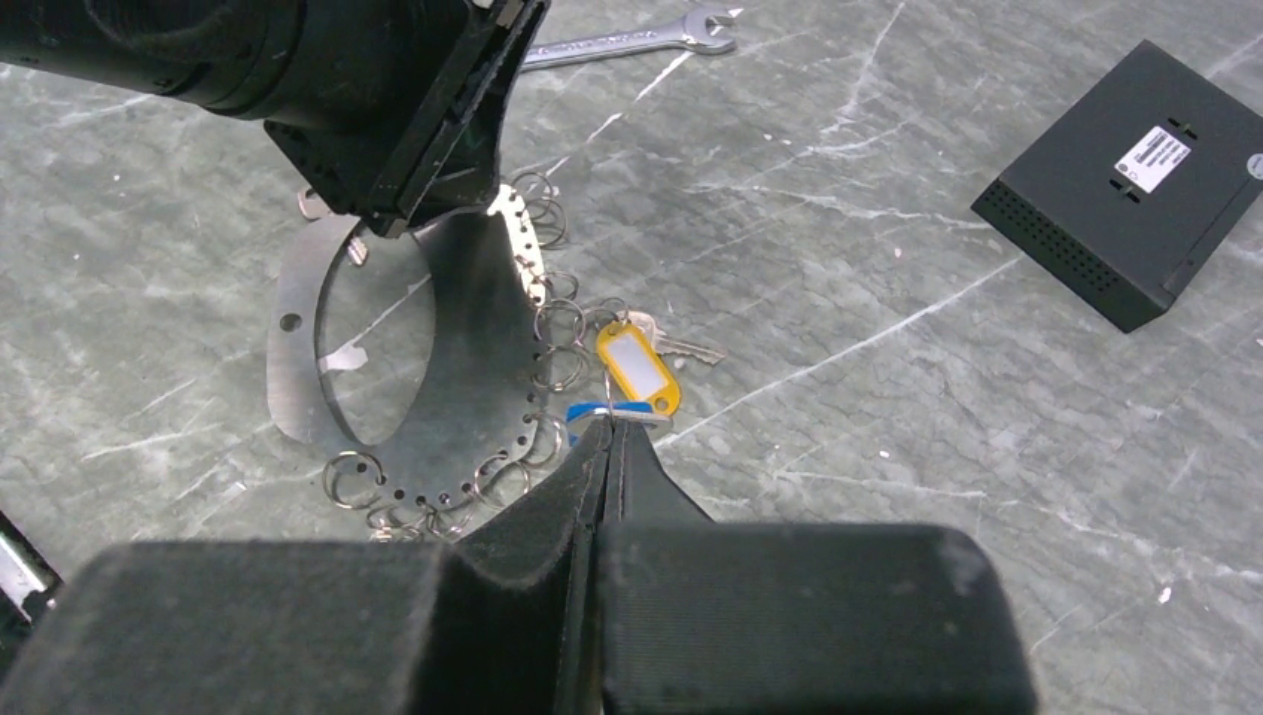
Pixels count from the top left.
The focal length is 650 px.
Query: More than 5 cm wide: is that true of the yellow tag? Return a boolean.
Result: false
Query: Please estimate the real-world length of the yellow tag, taking its longest visible dimension. No need to be exact.
Result: approximately 5 cm
Query: Which is more close to camera, the silver wrench or the yellow tag?
Result: the yellow tag
Query: Quick one: depth of the black box? No need to be exact.
Result: approximately 32 cm
